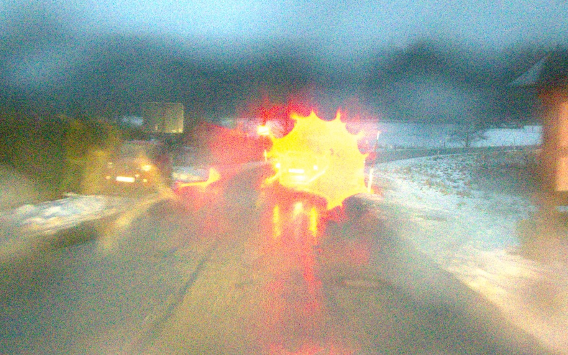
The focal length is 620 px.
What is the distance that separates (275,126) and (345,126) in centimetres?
2492

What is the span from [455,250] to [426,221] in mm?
4131

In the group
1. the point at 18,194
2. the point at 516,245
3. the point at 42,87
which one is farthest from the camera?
the point at 42,87

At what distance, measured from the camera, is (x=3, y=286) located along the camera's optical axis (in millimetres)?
6636

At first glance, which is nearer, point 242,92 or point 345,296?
point 345,296

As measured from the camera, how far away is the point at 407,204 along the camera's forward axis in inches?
796

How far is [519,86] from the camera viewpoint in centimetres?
860

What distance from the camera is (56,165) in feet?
51.9

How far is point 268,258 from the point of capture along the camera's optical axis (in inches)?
344

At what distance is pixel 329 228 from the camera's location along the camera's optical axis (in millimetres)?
12434

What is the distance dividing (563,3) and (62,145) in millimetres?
11889

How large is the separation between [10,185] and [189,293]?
8232 millimetres

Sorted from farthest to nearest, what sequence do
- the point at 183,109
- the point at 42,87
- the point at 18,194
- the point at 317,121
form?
the point at 317,121, the point at 42,87, the point at 183,109, the point at 18,194

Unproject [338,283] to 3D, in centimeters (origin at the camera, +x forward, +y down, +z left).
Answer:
(741, 120, -65)

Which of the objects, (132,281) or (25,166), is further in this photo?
(25,166)

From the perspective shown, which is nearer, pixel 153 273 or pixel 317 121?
pixel 153 273

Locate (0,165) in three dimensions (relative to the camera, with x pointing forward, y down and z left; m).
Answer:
(12.83, -0.23, 5.92)

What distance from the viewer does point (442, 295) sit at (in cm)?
703

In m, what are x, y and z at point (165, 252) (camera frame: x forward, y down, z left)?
(9.19, 1.05, 1.76)

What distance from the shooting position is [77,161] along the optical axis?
56.1ft

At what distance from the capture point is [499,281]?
767cm

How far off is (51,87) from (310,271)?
54.9m

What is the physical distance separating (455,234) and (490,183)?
29.0m
